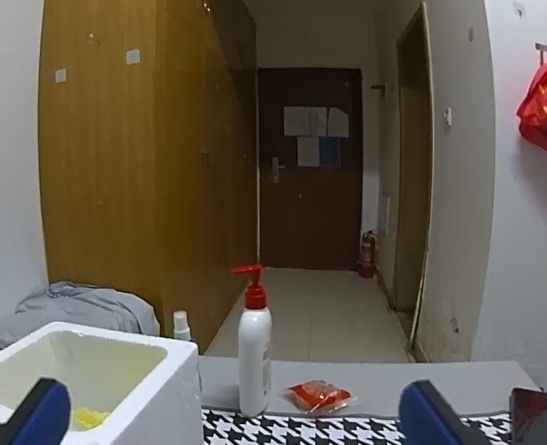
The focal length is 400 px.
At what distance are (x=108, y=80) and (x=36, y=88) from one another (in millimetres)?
379

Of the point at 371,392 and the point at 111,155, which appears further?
the point at 111,155

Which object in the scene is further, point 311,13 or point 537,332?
point 311,13

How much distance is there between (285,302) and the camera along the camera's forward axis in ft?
10.267

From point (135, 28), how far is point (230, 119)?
1.379 meters

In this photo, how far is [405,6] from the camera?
2.383 metres

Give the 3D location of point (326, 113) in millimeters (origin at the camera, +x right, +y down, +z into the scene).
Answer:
(536, -1096, 3877)

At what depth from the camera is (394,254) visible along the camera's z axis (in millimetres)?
2975

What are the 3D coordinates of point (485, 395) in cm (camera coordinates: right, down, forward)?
(33.2, 25.1, 50.6)

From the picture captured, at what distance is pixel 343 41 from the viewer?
12.281 feet

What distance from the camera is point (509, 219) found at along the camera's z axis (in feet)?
4.154

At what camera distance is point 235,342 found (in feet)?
7.812

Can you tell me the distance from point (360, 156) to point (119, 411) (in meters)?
3.871

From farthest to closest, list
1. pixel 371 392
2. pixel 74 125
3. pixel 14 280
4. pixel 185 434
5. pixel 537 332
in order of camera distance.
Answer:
pixel 74 125 > pixel 14 280 > pixel 537 332 > pixel 371 392 > pixel 185 434

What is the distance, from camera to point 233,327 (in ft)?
8.610

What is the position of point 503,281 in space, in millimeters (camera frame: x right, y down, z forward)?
(865, 193, 1295)

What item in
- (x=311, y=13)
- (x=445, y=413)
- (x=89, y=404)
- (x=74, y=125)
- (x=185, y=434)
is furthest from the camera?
(x=311, y=13)

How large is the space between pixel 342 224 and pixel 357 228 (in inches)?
6.05

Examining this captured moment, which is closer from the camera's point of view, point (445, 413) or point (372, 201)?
point (445, 413)

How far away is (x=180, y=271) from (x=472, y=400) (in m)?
1.529

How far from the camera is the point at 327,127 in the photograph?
3897 mm

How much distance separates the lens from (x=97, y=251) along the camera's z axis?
1.593 metres

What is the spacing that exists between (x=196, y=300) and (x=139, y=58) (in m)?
1.276
